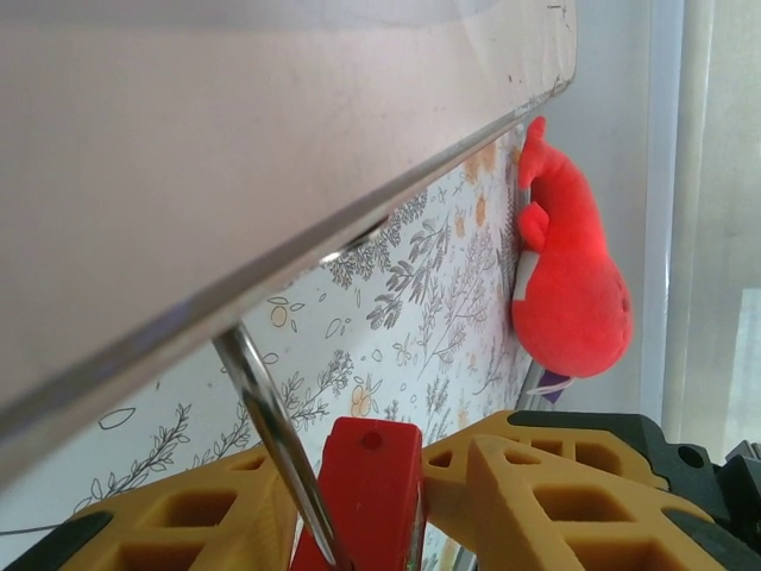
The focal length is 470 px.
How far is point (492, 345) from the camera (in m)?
0.38
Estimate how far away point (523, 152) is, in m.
0.40
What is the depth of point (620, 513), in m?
0.06
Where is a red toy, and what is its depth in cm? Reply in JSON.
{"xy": [572, 302], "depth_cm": 38.2}
